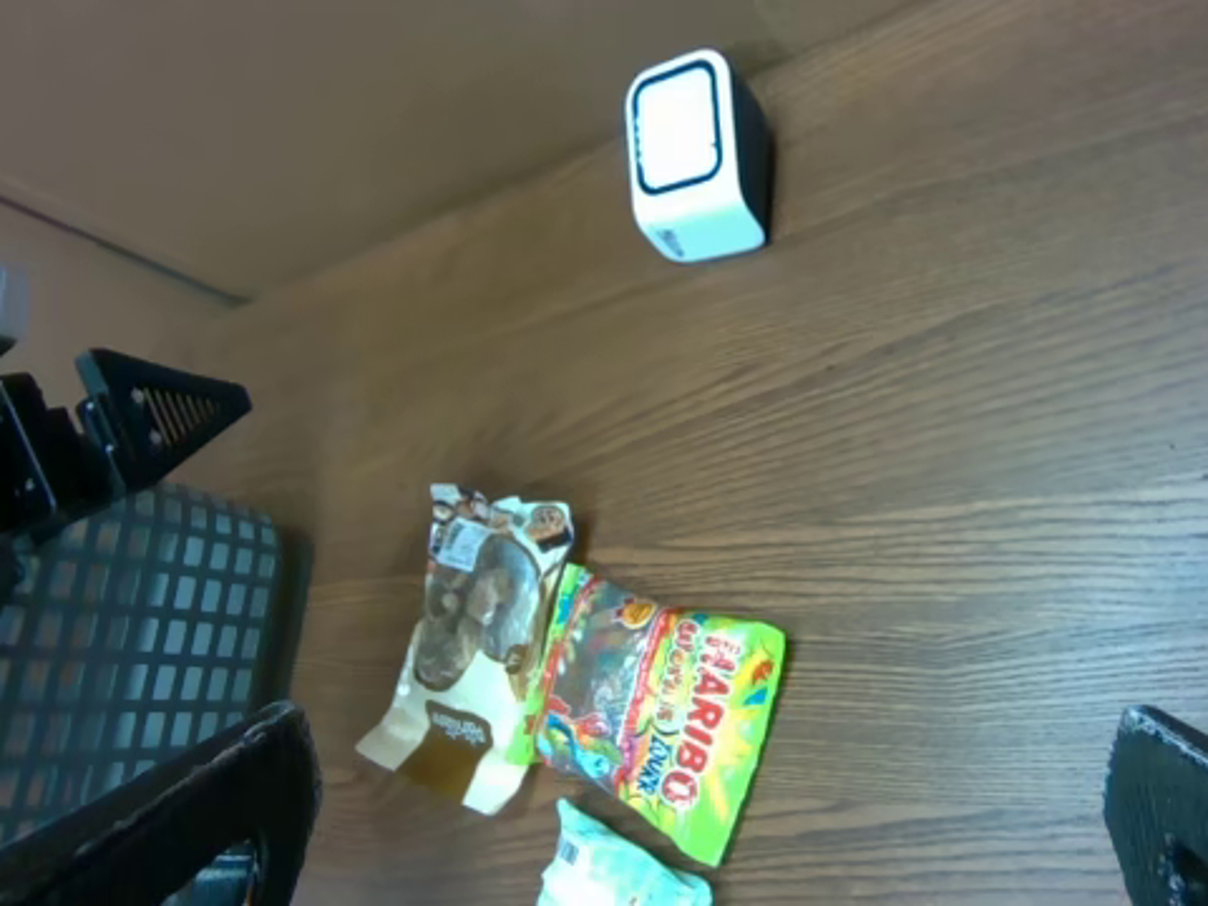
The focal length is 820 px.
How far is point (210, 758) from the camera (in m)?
0.077
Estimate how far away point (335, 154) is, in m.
0.794
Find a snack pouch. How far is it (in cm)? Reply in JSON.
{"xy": [449, 733], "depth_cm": 61.9}
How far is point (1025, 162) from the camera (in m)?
0.510
